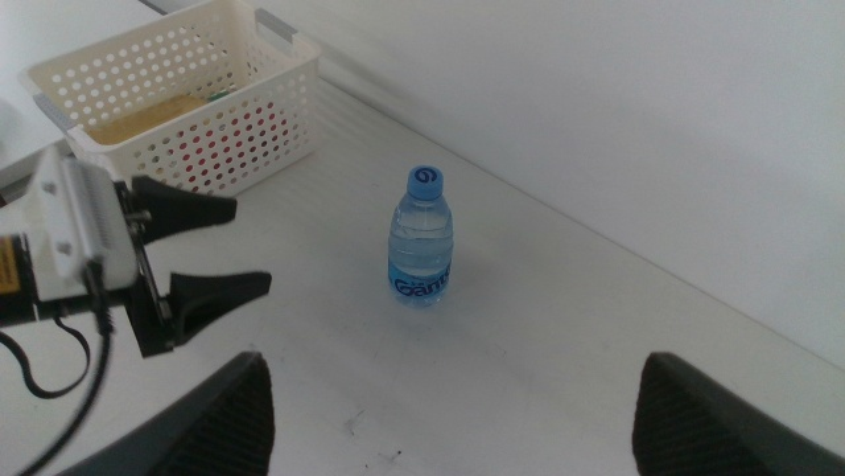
The approach-axis offset between the TCP and the bottle at (x=421, y=251) is 42.2 centimeters.
